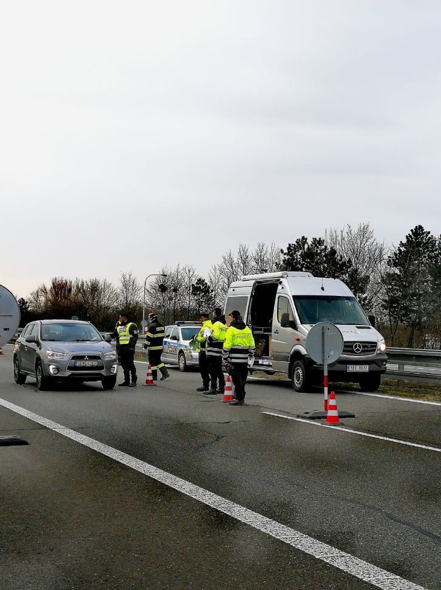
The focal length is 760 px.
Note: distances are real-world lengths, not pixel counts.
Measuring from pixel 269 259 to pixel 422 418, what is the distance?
5890 centimetres

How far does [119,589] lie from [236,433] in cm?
620

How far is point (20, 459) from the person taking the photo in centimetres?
840

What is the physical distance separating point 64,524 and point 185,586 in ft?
5.43

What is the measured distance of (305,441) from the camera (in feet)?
32.2

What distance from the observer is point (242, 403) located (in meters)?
14.4

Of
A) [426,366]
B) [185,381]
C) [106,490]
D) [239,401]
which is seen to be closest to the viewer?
[106,490]

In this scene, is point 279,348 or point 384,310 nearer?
point 279,348

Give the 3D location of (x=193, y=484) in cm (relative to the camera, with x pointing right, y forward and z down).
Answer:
(-26, 714, 178)

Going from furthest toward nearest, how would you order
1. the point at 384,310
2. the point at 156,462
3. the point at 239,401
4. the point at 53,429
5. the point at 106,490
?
the point at 384,310 > the point at 239,401 > the point at 53,429 > the point at 156,462 > the point at 106,490

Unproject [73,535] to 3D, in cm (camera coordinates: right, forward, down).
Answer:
(-104, 541, 171)

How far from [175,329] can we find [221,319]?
1007cm

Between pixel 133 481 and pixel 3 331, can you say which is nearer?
pixel 133 481

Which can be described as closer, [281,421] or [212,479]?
[212,479]

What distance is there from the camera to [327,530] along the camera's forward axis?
222 inches

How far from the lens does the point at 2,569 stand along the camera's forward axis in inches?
183

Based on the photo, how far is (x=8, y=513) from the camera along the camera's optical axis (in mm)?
6070

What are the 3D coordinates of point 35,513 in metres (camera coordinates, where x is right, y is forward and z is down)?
(-1.47, 6.07, 1.73)

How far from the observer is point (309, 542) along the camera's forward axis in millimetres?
5281

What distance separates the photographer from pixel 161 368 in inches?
801

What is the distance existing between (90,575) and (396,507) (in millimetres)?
2887

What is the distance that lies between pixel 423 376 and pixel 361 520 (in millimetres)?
12296

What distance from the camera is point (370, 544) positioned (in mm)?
5293
